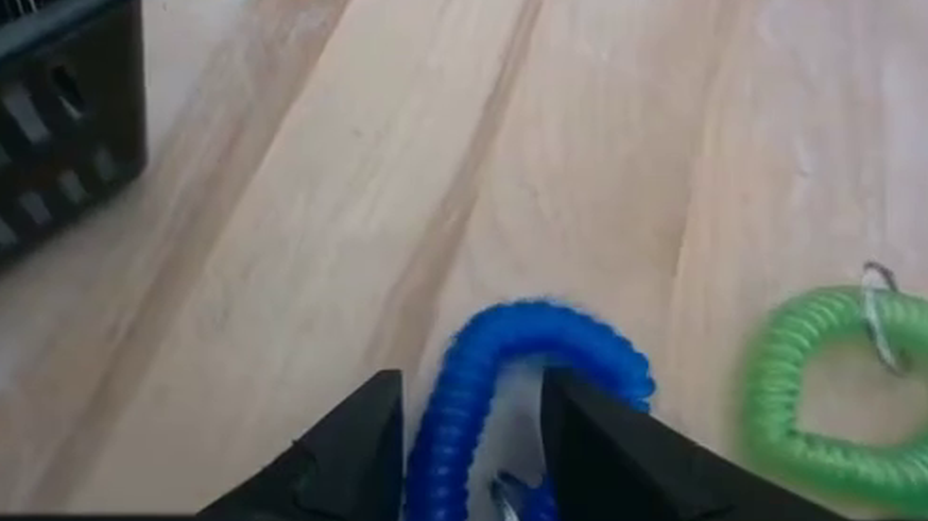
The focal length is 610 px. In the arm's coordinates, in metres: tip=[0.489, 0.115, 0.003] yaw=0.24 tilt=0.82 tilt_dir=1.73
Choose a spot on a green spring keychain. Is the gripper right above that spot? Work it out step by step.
Green spring keychain: at (870, 395)
Where the gripper would land: (468, 391)
Offset right in the picture ≈ 0.080 m
Offset up in the picture ≈ 0.003 m
Picture right, in the arm's axes = (cos(yaw), sin(yaw)) = (cos(0.24), sin(0.24)) = (0.971, 0.238)
Picture up, in the arm's axes = (-sin(yaw), cos(yaw)) = (-0.238, 0.971)
Move = offset right × picture right + offset up × picture up = 0.080 × (0.971, 0.238) + 0.003 × (-0.238, 0.971) = (0.077, 0.022) m
Target = tip + move = (0.489, 0.115) + (0.077, 0.022) = (0.566, 0.137) m
Length of the move = √(0.077² + 0.022²) = 0.080 m
Lined up (within 0.02 m)? 0.080 ≥ 0.02, so no
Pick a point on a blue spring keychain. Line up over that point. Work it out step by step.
Blue spring keychain: at (511, 440)
Where the gripper would land: (468, 391)
Offset right in the picture ≈ 0.008 m
Offset up in the picture ≈ -0.007 m
Picture right, in the arm's axes = (cos(yaw), sin(yaw)) = (cos(0.24), sin(0.24)) = (0.971, 0.238)
Picture up, in the arm's axes = (-sin(yaw), cos(yaw)) = (-0.238, 0.971)
Move = offset right × picture right + offset up × picture up = 0.008 × (0.971, 0.238) + (-0.007) × (-0.238, 0.971) = (0.009, -0.005) m
Target = tip + move = (0.489, 0.115) + (0.009, -0.005) = (0.498, 0.110) m
Length of the move = √(0.009² + (-0.005)²) = 0.010 m
Lined up before moving (within 0.02 m)? 0.010 < 0.02, so yes
